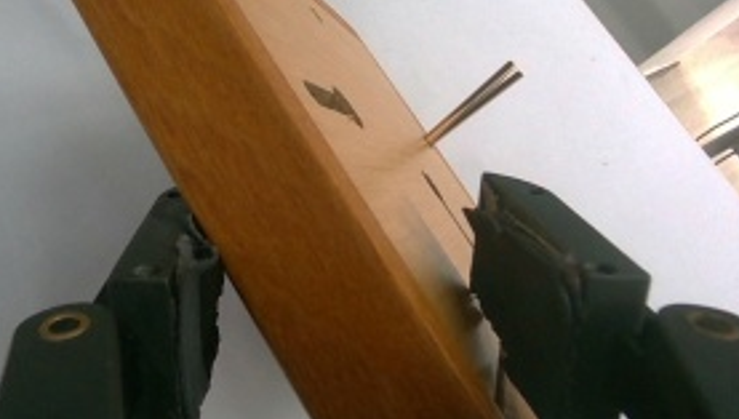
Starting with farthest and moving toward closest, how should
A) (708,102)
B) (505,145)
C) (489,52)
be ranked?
(708,102), (489,52), (505,145)

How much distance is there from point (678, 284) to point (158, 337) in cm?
31.9

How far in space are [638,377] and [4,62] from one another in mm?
185

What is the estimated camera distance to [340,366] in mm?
71

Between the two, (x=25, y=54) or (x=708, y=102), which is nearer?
(x=25, y=54)

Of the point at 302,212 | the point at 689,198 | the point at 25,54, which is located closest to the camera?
the point at 302,212

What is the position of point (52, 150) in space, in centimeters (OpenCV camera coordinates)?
(-9.5, -1.8, 16.4)

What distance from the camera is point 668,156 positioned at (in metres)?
0.397

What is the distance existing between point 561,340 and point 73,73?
17.1 centimetres

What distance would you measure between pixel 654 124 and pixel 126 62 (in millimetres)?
405

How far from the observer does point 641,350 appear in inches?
2.89

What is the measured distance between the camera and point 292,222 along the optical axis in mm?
72

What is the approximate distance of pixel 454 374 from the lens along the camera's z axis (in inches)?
2.75

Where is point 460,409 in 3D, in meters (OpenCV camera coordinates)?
(0.010, 0.023, 0.070)

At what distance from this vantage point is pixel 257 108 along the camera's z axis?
72 mm

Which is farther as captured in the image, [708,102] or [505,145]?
[708,102]

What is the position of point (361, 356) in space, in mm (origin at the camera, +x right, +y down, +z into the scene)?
(-1, 18, 71)

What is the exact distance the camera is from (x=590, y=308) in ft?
0.240

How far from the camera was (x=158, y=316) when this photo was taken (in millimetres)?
66

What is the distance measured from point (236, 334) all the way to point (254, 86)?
0.380 ft

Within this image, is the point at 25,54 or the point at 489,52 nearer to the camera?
the point at 25,54

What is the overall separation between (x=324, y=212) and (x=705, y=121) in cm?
256.5

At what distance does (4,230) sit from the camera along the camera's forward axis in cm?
14.6
